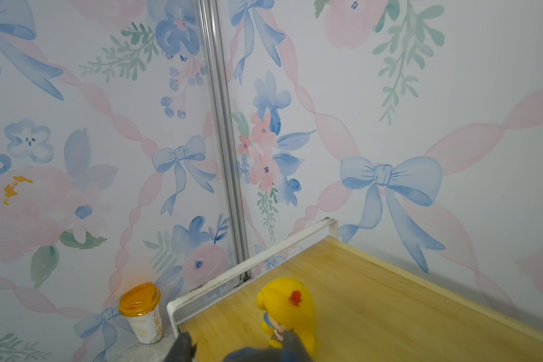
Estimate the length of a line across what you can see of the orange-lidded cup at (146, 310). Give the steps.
True span ≈ 12.8 cm
Opposite edges: (131, 289), (163, 334)
Span in the image = sqrt((163 - 131)^2 + (334 - 289)^2) = 55 px
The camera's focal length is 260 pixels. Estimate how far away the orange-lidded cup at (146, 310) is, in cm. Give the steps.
Depth = focal length * true span / span in the image = 260 * 12.8 / 55 = 60.5 cm
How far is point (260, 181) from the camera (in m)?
0.626
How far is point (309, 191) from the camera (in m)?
0.503
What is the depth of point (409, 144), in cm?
33.5
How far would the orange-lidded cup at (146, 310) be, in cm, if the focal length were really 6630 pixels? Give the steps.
Depth = focal length * true span / span in the image = 6630 * 12.8 / 55 = 1543.0 cm
